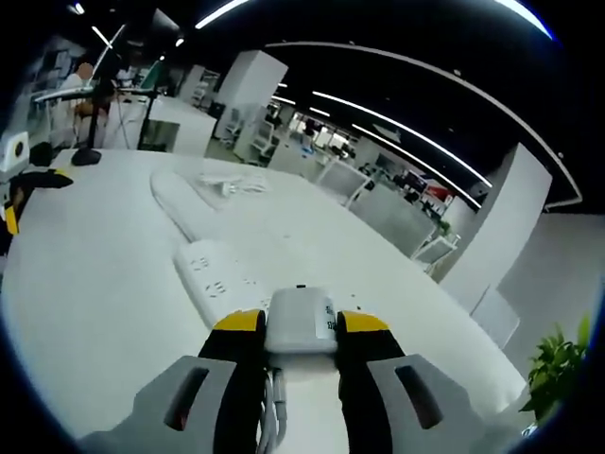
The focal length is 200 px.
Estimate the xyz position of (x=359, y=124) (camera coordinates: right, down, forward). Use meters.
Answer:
(1.403, -2.448, 4.222)

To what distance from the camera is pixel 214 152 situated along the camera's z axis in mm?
3129

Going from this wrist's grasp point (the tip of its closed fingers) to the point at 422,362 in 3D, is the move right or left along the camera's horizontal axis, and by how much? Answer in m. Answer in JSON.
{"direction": "right", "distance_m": 0.035}

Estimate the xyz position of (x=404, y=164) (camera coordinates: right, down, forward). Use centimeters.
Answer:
(239.5, -145.0, 406.8)

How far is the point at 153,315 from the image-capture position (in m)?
0.162

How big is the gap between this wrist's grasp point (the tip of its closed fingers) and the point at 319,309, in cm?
3.6

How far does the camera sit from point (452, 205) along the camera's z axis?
3439 mm

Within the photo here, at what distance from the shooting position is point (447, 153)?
3.090 metres

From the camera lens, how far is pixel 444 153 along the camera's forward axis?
10.976 feet

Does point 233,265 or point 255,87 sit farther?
point 255,87

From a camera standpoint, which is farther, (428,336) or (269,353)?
(428,336)

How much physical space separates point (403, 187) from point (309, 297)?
4742mm

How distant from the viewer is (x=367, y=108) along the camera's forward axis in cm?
375.4

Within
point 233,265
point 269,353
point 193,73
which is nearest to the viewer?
point 269,353

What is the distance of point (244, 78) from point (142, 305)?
4.745 m

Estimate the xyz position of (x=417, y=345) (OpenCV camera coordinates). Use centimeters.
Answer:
(24.5, 25.2, 31.5)

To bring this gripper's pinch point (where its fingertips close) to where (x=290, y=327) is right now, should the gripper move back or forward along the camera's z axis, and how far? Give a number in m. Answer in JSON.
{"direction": "back", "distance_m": 0.044}

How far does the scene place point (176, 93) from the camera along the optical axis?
12.016 ft

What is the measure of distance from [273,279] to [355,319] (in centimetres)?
24.2

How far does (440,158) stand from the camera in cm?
352.6

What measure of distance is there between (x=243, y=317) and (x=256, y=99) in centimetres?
494.1

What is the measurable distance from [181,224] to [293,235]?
25.9 cm

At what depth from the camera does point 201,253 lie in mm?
246

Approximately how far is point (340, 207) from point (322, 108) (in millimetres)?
4429

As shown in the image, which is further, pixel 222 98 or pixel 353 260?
pixel 222 98

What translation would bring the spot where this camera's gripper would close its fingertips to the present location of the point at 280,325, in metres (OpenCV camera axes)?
(-0.021, -0.009, -0.043)

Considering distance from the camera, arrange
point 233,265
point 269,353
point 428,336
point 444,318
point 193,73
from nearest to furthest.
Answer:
point 269,353 → point 233,265 → point 428,336 → point 444,318 → point 193,73
